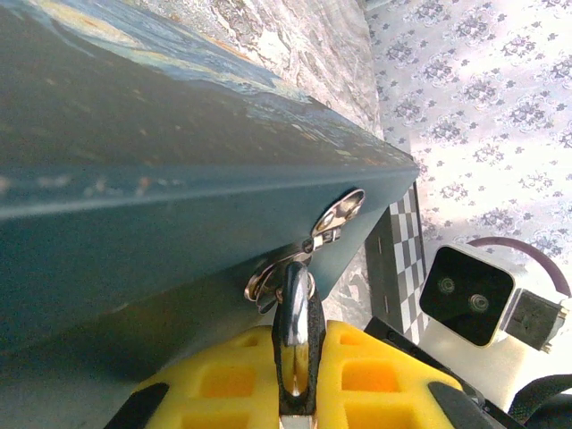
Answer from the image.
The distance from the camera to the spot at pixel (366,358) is 72 millimeters.
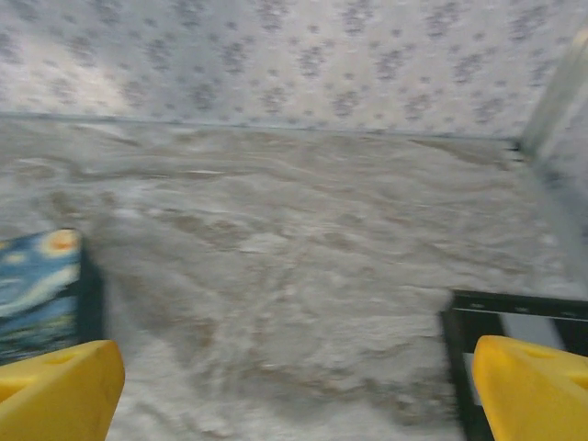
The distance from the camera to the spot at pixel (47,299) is 272 millimeters.
